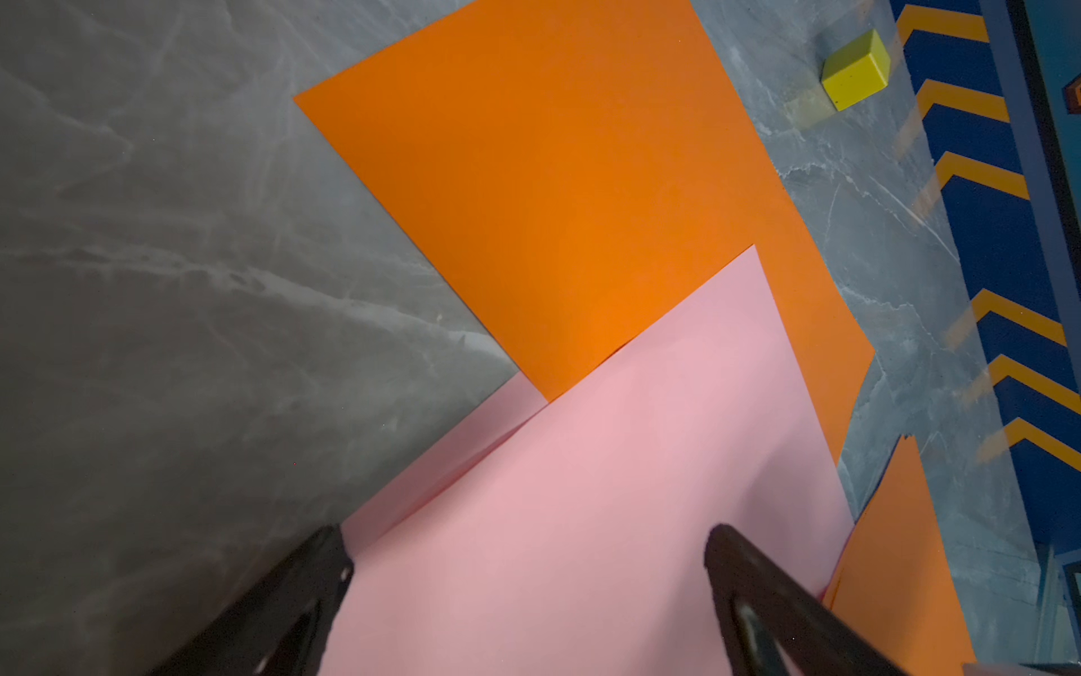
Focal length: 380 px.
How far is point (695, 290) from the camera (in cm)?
18.2
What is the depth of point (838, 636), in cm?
6.4
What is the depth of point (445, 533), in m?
0.112
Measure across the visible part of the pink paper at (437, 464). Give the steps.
Actual size ≈ 1.2 cm
Opposite edges: (426, 451), (453, 483)
Apparent size = sqrt((453 - 426)^2 + (483 - 451)^2) = 42 px
